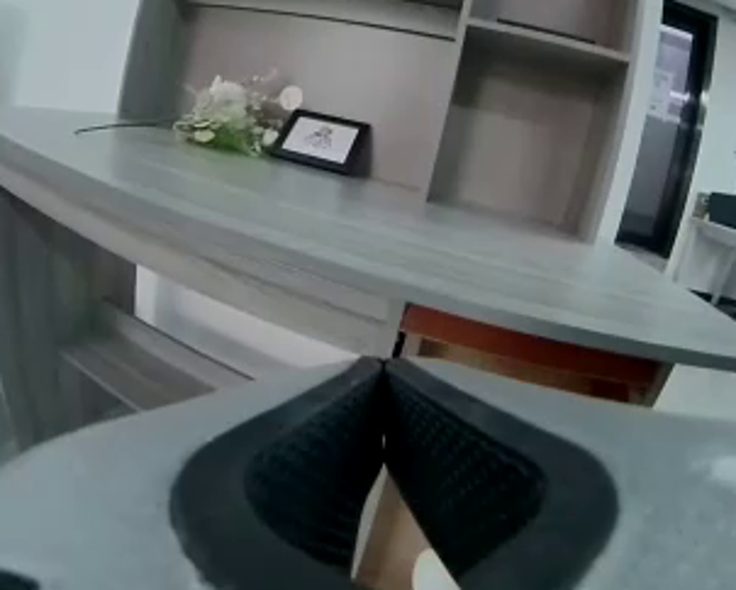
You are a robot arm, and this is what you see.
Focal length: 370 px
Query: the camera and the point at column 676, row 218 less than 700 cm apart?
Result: yes
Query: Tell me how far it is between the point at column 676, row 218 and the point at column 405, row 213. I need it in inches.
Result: 151.1 in or so.
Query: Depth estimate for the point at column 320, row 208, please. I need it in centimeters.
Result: The point at column 320, row 208 sits about 34.1 cm away.
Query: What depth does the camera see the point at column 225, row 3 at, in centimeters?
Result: It's 56.5 cm away.
